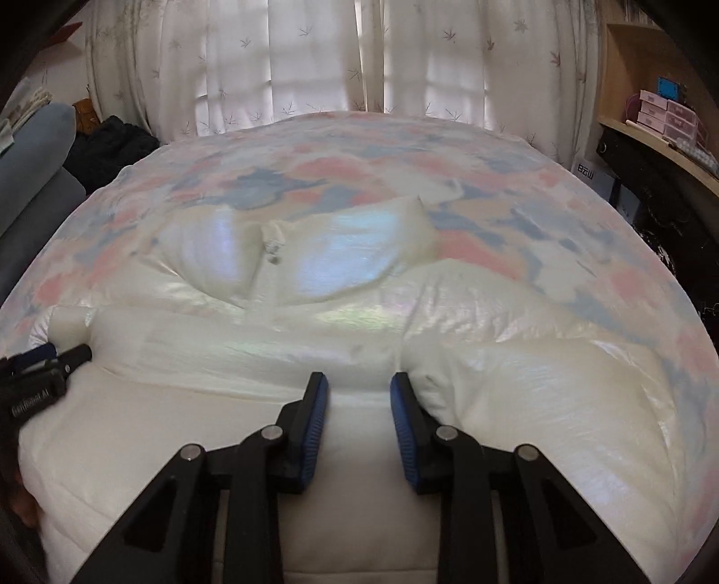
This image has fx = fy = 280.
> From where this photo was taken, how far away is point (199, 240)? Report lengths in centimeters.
17.4 cm
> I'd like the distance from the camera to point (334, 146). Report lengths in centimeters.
48.0 cm
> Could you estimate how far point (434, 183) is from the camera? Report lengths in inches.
14.1 in
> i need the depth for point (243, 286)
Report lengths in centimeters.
17.4 cm
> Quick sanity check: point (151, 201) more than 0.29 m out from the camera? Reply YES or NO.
YES
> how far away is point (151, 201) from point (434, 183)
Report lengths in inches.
19.6 in
